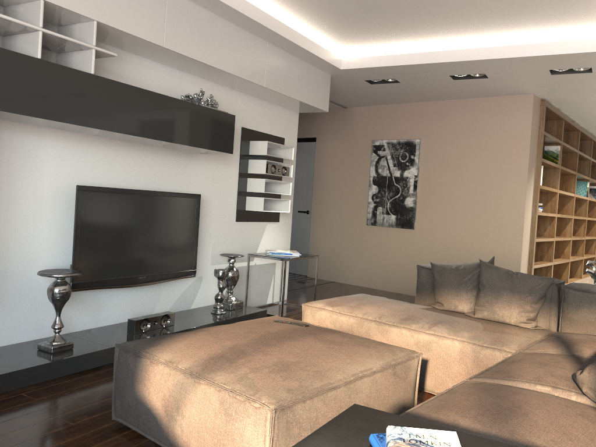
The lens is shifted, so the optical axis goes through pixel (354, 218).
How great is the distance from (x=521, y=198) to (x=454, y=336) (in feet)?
10.8

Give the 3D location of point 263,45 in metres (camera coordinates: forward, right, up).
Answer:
(4.48, -0.79, 1.52)

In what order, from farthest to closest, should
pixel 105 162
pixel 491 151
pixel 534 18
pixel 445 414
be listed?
pixel 491 151, pixel 534 18, pixel 105 162, pixel 445 414

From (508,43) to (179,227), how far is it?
3.30 metres

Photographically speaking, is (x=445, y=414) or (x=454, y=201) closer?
(x=445, y=414)

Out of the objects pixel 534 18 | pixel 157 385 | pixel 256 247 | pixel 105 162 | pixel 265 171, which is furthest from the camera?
pixel 256 247

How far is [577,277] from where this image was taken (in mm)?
8321

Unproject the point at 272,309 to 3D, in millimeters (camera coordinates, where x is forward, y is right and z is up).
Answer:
(5159, -824, -922)

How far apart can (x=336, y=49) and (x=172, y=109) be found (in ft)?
7.18

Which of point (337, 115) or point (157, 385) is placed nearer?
point (157, 385)

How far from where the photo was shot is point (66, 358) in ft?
9.63

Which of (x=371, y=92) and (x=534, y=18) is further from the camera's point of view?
(x=371, y=92)

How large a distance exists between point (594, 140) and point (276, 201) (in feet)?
18.4

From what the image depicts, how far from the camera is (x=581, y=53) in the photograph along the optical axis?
14.1 feet

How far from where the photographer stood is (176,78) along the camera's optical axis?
413 cm

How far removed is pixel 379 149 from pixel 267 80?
2.64m

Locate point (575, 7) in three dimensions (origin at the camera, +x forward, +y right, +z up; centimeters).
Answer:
(382, 165, 157)

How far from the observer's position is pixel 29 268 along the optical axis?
10.5 feet

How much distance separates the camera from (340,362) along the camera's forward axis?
2.23 metres

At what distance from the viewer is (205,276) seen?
459 centimetres

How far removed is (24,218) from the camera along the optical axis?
314cm

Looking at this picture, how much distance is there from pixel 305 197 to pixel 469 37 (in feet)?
12.8

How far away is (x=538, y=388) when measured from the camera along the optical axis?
201 cm
